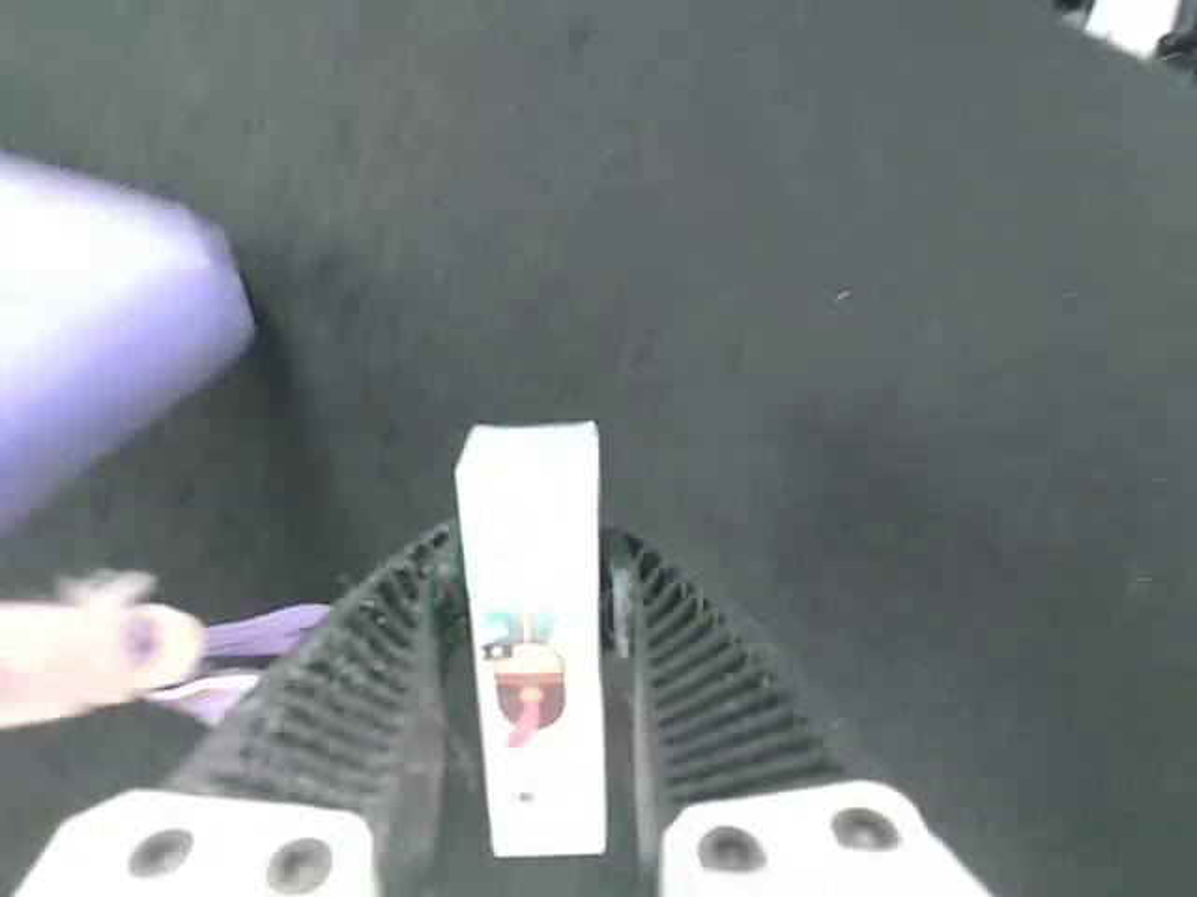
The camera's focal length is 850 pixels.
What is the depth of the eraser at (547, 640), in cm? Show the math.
Real size ≈ 1.9 cm
Opposite edges: (473, 642), (598, 639)
Apparent size = √((598 - 473)² + (642 - 639)²) = 125 px
Distance = focal length · real size / apparent size = 850 · 1.9 / 125 = 12.9 cm
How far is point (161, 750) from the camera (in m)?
0.243
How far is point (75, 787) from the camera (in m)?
0.240
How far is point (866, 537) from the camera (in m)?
0.262
